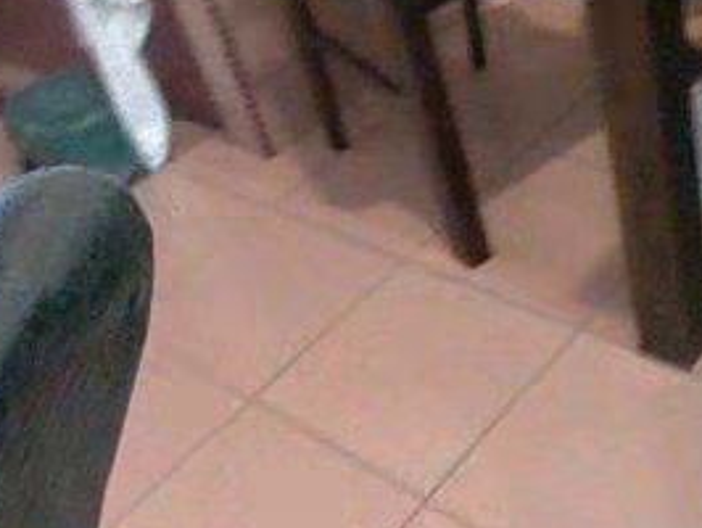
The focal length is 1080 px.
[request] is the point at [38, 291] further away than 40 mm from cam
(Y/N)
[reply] Y
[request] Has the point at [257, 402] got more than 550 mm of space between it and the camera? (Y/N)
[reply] Y
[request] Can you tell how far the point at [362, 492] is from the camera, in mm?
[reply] It's roughly 1101 mm from the lens.
